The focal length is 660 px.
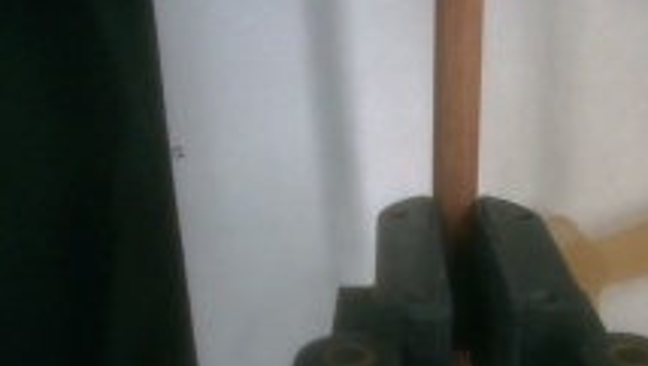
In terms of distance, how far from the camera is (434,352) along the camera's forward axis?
6.8 cm

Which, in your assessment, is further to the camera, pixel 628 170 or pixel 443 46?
pixel 628 170

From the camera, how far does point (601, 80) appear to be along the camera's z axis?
0.521 feet

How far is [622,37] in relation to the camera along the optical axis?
159 millimetres

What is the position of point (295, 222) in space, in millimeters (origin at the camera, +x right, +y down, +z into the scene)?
(-6, 10, 160)

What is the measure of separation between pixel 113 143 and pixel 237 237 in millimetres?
54

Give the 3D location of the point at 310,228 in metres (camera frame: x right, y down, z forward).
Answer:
(-0.003, 0.011, 0.160)

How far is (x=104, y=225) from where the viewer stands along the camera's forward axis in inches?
7.46

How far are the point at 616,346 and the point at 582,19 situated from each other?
117 millimetres

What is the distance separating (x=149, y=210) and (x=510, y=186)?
9.6 cm

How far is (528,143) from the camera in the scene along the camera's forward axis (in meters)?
0.159

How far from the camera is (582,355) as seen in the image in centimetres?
6.3

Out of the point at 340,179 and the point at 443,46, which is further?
the point at 340,179

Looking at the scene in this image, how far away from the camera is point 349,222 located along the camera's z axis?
0.524 ft

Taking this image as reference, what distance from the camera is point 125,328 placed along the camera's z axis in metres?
0.188

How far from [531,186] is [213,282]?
3.17 inches

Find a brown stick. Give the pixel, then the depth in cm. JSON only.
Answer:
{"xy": [458, 22], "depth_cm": 8.4}

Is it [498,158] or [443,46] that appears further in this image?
[498,158]
